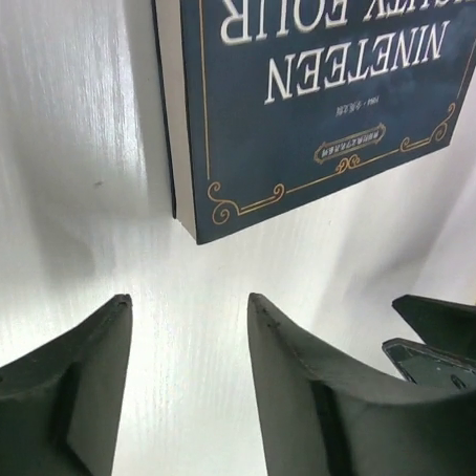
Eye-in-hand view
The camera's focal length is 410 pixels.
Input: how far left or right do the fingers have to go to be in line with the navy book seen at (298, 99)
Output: 1.4 in to the right
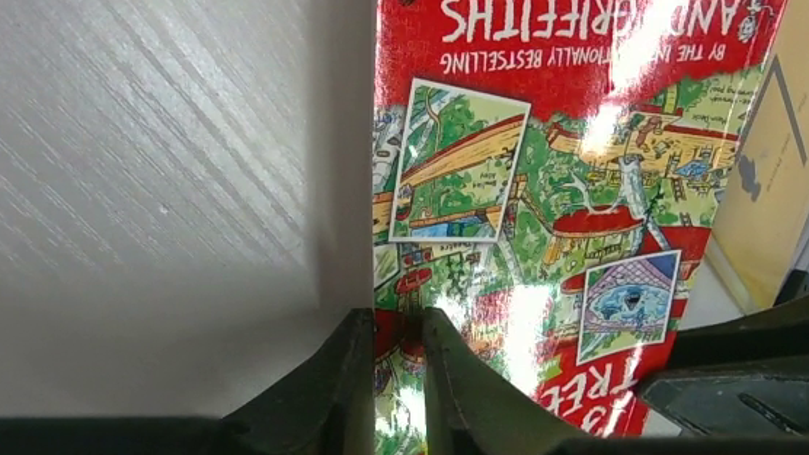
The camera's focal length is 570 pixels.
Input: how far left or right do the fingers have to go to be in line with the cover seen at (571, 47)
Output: 1.6 in to the right
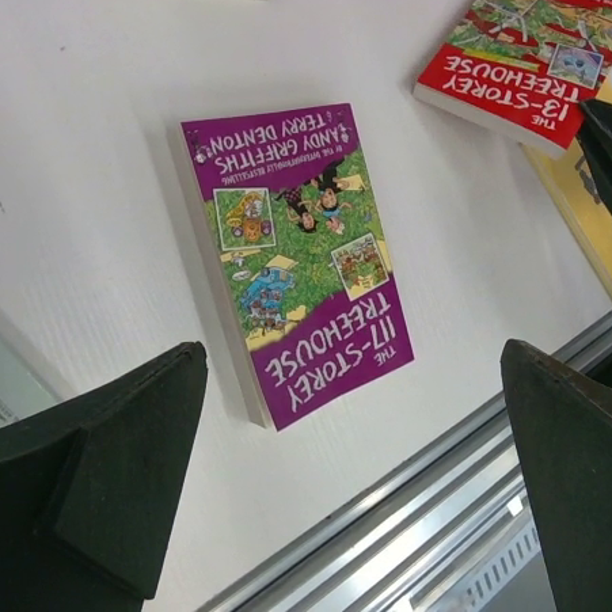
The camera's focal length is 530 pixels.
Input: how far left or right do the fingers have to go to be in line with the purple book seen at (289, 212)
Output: 1.6 in to the left
